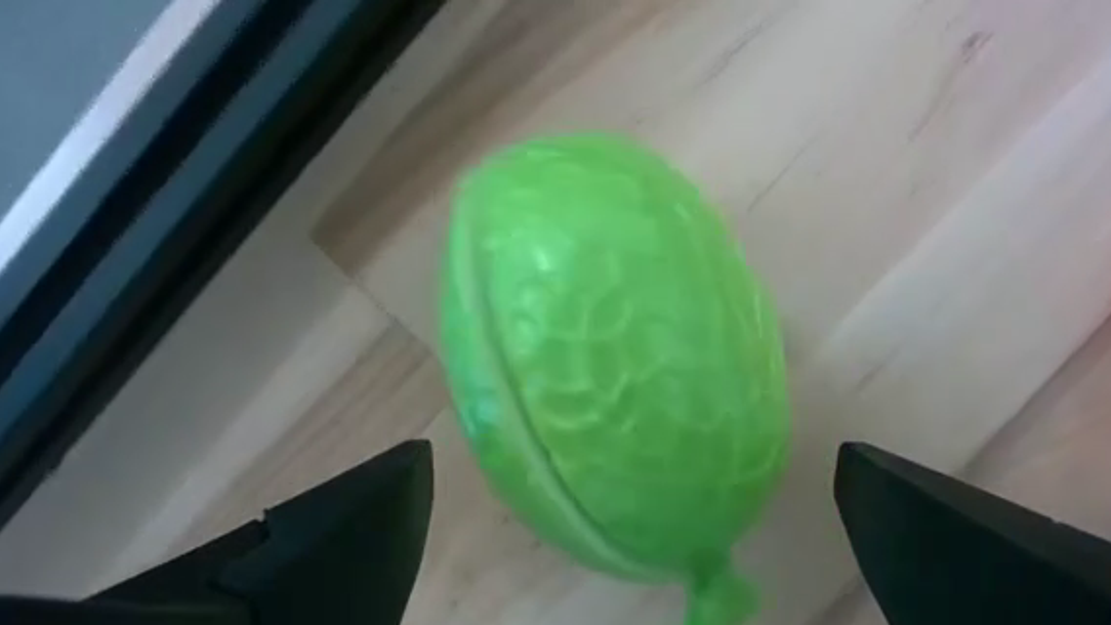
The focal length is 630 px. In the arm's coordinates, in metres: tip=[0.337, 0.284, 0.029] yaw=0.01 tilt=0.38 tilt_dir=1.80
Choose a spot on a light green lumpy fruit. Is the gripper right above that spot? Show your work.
Light green lumpy fruit: at (610, 340)
Spot straight below the gripper: (637, 468)
Error right in the image ≈ -0.004 m
Error up in the image ≈ 0.021 m
Image right, in the arm's axes = (cos(yaw), sin(yaw)) = (cos(0.01), sin(0.01)) = (1.000, 0.010)
Image up, in the arm's axes = (-sin(yaw), cos(yaw)) = (-0.010, 1.000)
Move = error right * image right + error up * image up = -0.004 * (1.000, 0.010) + 0.021 * (-0.010, 1.000) = (-0.004, 0.021) m
New position = tip + move = (0.337, 0.284) + (-0.004, 0.021) = (0.333, 0.305) m
Distance to move = sqrt((-0.004)^2 + 0.021^2) = 0.021 m
Lined up (within 0.02 m)? 0.021 >= 0.02, so no
